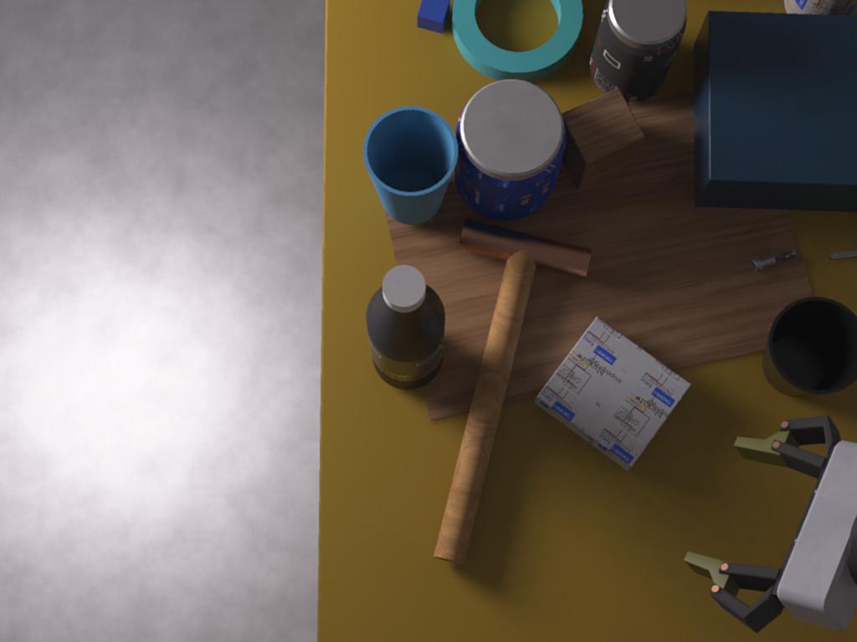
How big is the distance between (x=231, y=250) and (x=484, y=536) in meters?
1.062

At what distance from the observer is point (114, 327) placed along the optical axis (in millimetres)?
2167

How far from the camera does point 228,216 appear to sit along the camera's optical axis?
2206 millimetres

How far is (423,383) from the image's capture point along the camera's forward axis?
1240 mm

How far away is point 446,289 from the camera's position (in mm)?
1273

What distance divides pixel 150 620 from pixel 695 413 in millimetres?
1076

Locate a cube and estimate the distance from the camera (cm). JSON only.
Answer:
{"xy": [433, 15], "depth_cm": 130.8}

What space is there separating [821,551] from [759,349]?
39.8 cm

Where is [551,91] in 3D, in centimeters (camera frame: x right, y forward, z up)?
(10.8, 131.7, 20.3)

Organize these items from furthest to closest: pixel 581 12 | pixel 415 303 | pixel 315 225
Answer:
1. pixel 315 225
2. pixel 581 12
3. pixel 415 303

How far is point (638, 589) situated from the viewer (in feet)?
3.993

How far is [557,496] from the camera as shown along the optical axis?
1.234 metres

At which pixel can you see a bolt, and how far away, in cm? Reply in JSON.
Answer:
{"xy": [772, 260], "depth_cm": 126.9}

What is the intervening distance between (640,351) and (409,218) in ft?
0.732

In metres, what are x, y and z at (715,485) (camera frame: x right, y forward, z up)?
(0.238, 1.237, -0.136)

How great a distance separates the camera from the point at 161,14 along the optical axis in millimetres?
2280

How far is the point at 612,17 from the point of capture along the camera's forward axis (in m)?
1.197

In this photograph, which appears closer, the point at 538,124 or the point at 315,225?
the point at 538,124
